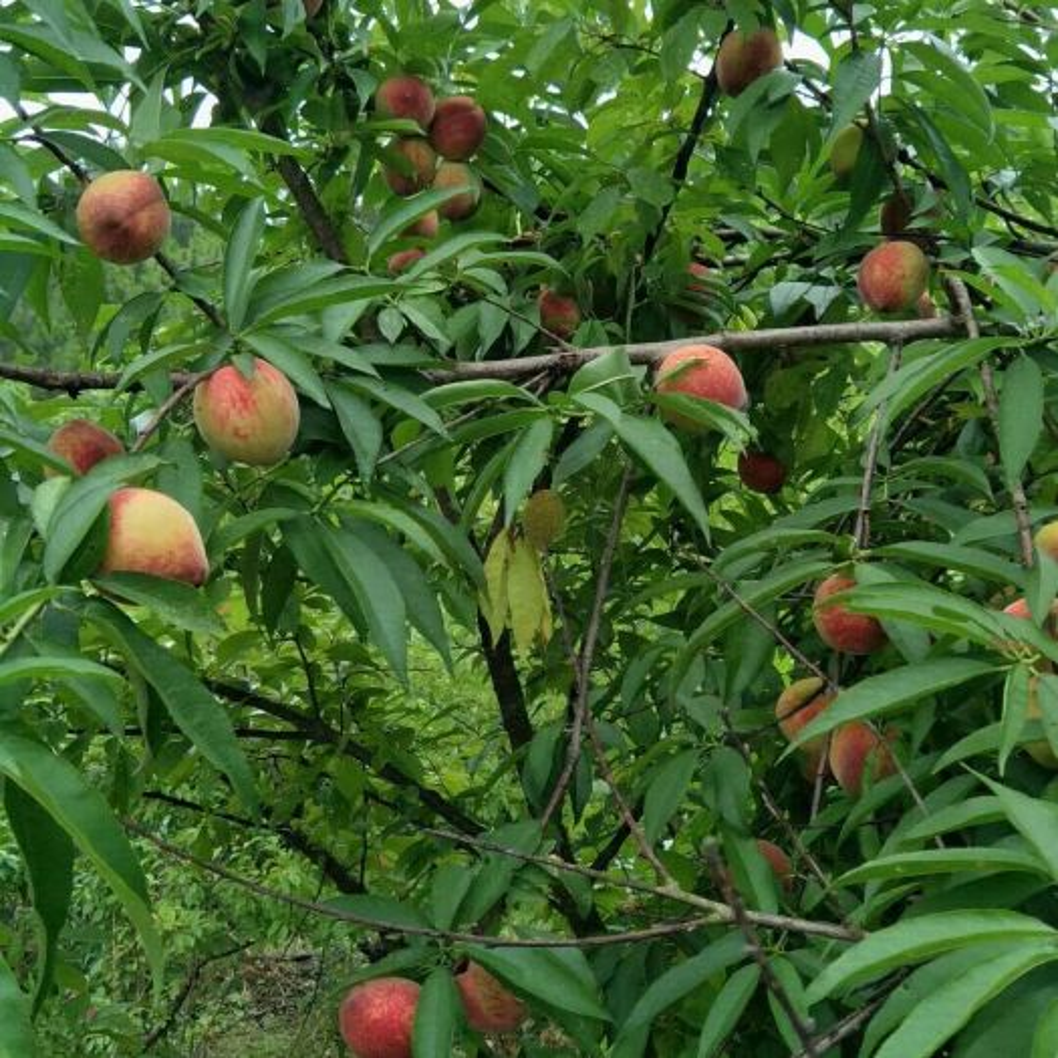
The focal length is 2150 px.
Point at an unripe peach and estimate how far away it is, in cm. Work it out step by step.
Location: (154, 537)
Edge pixels: (109, 506), (208, 575)
Size in the image = √((208 − 109)² + (575 − 506)²) = 121 px
True size ≈ 6.8 cm
Depth = focal length × true size ÷ size in the image = 2150 × 6.8 ÷ 121 = 120.8 cm
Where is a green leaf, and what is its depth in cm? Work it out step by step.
Location: (921, 946)
Edge pixels: (809, 986), (1038, 919)
Size in the image = √((1038 − 809)² + (986 − 919)²) = 239 px
True size ≈ 11.5 cm
Depth = focal length × true size ÷ size in the image = 2150 × 11.5 ÷ 239 = 103.5 cm
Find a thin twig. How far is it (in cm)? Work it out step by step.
Location: (589, 643)
Edge pixels: (545, 825), (629, 466)
Size in the image = √((629 − 545)² + (825 − 466)²) = 369 px
True size ≈ 25.6 cm
Depth = focal length × true size ÷ size in the image = 2150 × 25.6 ÷ 369 = 149.2 cm
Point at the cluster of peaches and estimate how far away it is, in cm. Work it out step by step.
Location: (432, 154)
Edge pixels: (422, 254), (424, 81)
Size in the image = √((424 − 422)² + (254 − 81)²) = 173 px
True size ≈ 15.0 cm
Depth = focal length × true size ÷ size in the image = 2150 × 15.0 ÷ 173 = 186.4 cm
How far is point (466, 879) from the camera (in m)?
1.493
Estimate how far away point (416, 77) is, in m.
1.866
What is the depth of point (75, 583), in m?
1.183
